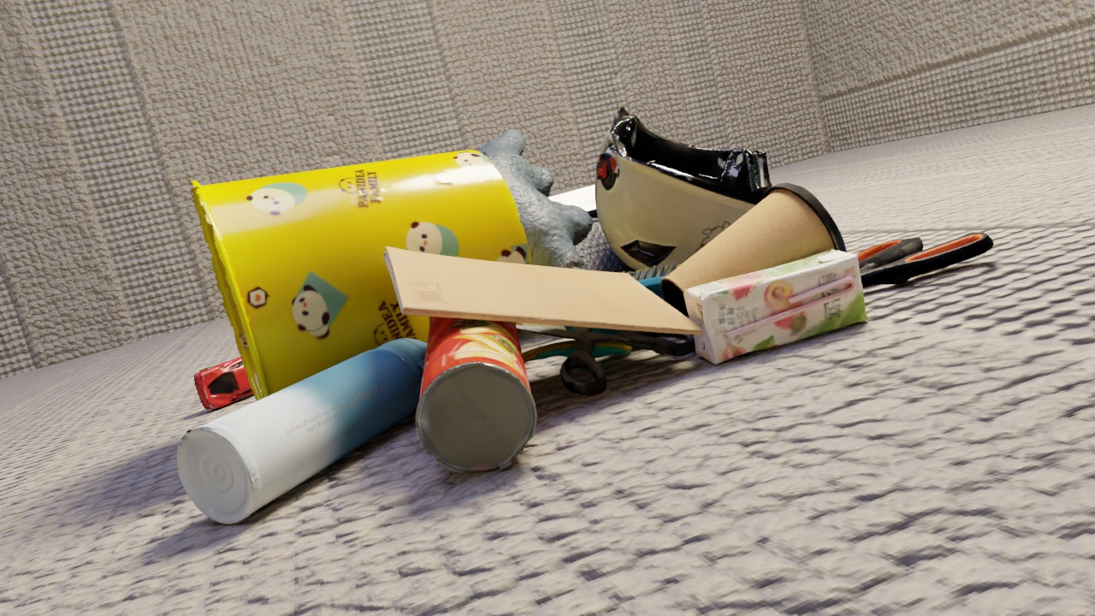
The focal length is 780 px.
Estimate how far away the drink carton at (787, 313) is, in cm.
57.1
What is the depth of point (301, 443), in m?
0.531
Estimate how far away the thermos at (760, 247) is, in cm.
63.0
